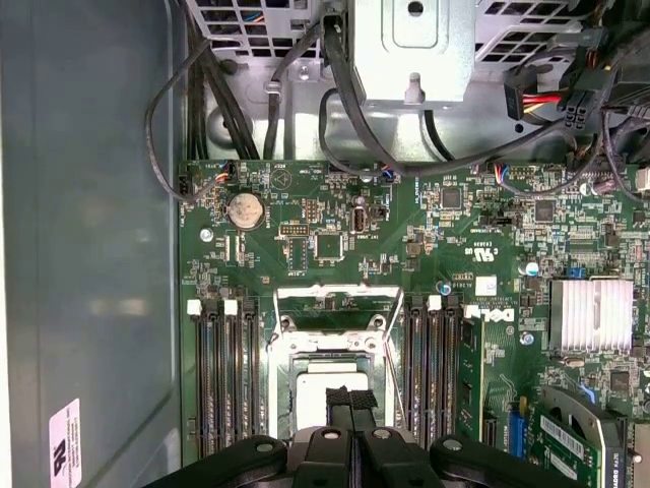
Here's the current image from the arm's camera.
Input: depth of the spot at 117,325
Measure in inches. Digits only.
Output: 6.6
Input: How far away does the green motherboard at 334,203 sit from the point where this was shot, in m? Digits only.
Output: 0.240
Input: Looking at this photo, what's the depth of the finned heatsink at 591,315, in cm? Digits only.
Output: 23.7
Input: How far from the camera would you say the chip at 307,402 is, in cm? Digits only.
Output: 23.6
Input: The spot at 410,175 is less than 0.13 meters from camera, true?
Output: no
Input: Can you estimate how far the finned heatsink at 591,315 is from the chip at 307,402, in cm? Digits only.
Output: 17.7
